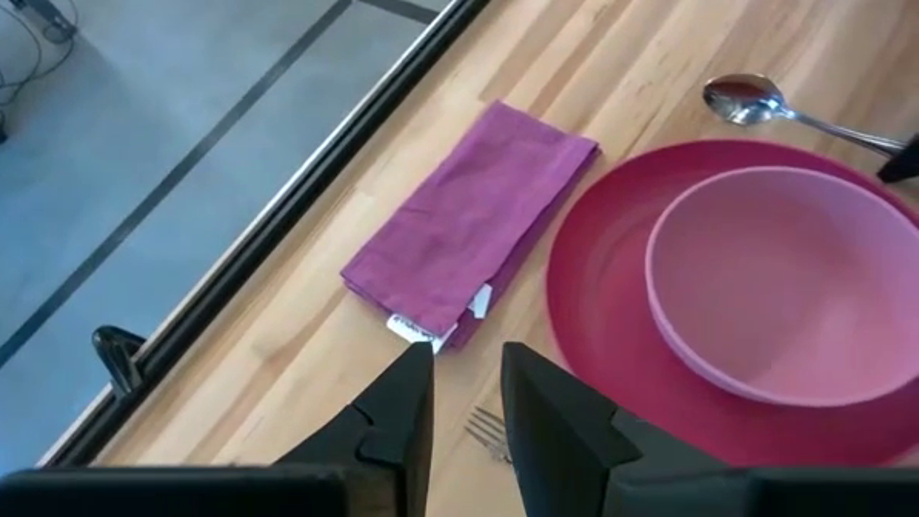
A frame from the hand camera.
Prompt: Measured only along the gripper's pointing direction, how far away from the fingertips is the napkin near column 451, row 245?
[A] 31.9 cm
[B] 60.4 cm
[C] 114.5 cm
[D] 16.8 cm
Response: [A]

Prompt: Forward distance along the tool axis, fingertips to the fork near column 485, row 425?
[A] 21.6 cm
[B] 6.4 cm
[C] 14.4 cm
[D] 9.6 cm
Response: [A]

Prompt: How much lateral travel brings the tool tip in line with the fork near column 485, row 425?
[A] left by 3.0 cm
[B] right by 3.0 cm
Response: [B]

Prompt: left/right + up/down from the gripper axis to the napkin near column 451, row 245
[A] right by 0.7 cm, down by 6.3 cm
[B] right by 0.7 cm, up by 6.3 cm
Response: [A]

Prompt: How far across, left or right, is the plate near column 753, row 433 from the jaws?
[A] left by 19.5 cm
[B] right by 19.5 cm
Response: [B]

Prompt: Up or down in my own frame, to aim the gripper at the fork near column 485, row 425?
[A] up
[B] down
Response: [B]

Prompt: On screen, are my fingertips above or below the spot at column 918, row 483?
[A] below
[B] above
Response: [B]

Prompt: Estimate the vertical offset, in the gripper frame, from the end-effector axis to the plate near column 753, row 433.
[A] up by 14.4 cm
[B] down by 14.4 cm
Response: [B]

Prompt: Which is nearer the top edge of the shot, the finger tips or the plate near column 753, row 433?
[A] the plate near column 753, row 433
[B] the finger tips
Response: [B]

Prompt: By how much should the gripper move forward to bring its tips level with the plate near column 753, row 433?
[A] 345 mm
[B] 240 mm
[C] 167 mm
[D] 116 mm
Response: [C]

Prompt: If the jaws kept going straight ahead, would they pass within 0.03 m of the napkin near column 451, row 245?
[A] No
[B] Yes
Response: [A]

